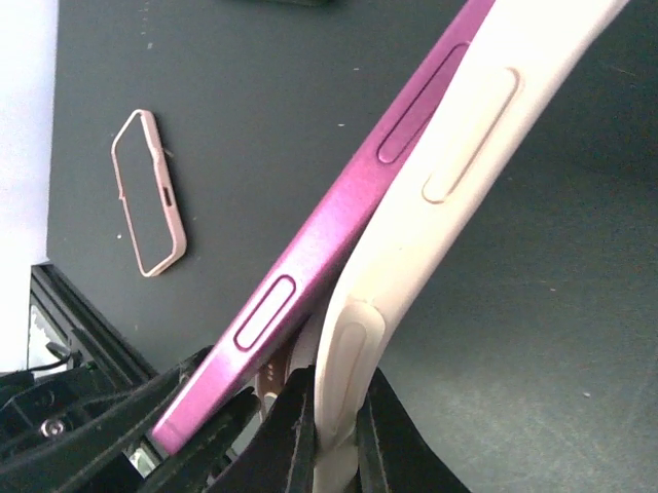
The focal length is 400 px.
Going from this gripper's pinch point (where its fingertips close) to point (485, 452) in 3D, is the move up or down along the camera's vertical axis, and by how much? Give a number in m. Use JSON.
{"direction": "down", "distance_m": 0.065}

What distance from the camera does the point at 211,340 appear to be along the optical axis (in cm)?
33.7

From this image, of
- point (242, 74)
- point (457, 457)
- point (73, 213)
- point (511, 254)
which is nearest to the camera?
point (511, 254)

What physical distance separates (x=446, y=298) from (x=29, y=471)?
0.171m

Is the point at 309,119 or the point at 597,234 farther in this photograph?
the point at 309,119

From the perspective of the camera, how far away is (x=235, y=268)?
0.310 meters

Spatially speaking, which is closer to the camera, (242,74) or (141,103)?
(242,74)

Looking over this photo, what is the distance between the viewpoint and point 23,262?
2.152 ft

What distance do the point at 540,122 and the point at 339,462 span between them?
0.160 m

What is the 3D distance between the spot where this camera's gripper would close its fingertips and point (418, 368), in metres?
0.130

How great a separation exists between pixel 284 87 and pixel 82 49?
372mm

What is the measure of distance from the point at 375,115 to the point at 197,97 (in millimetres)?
181

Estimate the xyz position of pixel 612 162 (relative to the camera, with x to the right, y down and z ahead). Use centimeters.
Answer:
(11.1, -3.3, 15.4)

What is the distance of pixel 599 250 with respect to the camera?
0.519 ft

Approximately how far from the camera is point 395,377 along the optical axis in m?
0.223

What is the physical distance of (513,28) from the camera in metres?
0.050

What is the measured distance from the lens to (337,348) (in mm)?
63

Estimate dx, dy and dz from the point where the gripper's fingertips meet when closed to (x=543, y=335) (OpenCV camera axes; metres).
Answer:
(0.092, 0.005, 0.077)

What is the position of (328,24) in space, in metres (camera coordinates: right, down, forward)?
(0.002, -0.135, 0.241)

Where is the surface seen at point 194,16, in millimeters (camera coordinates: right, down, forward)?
(-108, -191, 330)

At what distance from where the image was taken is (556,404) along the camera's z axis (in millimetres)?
171

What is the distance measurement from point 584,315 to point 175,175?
0.326 m

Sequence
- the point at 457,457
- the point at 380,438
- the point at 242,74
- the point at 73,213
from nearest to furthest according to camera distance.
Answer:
1. the point at 380,438
2. the point at 457,457
3. the point at 242,74
4. the point at 73,213

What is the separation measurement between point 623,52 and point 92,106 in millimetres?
518

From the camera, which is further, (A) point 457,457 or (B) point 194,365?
(A) point 457,457

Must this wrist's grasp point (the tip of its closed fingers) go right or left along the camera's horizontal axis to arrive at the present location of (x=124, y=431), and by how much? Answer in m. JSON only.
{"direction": "left", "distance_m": 0.047}

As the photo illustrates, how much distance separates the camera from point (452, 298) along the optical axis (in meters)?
0.199
